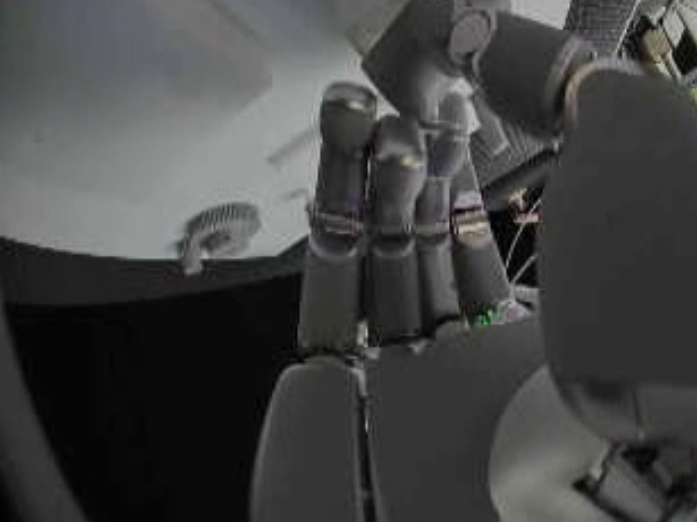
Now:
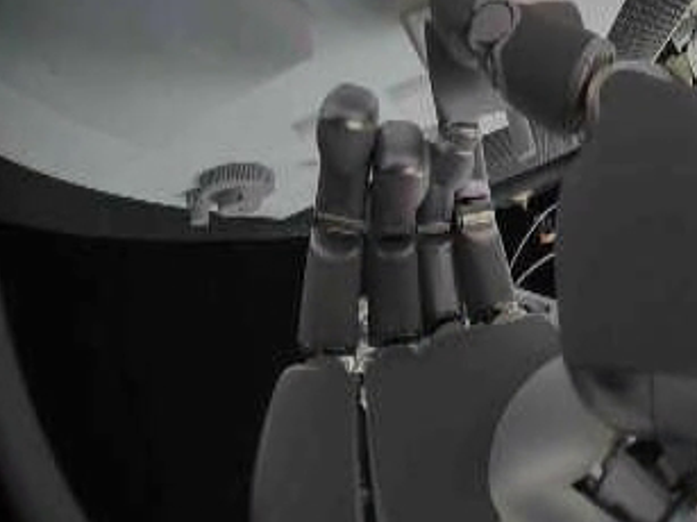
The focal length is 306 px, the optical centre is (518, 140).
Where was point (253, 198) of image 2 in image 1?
[240, 239]
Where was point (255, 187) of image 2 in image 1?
[241, 227]
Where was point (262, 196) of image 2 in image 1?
[249, 236]
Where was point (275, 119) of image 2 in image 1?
[249, 155]
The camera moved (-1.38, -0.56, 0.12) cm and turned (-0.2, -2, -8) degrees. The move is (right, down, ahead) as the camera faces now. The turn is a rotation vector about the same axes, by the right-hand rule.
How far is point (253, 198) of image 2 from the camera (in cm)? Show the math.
In image 1: (240, 239)
Lens distortion: too large to triangulate
Depth by eye ≈ 19.1 cm
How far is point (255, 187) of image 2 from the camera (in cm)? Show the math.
In image 1: (241, 227)
Lens distortion: too large to triangulate
Depth by eye ≈ 18.2 cm
